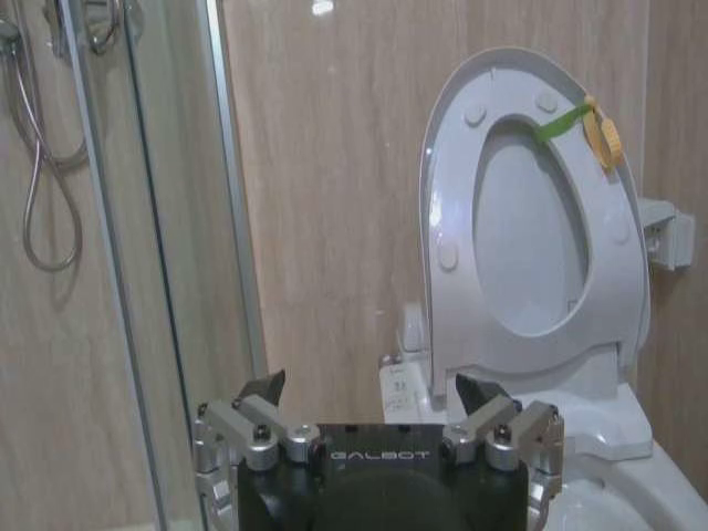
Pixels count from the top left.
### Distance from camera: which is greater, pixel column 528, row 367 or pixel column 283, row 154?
pixel column 283, row 154

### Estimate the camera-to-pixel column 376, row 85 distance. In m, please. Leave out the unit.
0.923

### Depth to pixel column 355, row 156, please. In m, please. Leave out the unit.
0.949

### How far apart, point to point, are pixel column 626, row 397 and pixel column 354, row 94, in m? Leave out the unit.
0.777

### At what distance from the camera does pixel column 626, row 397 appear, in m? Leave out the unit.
0.672

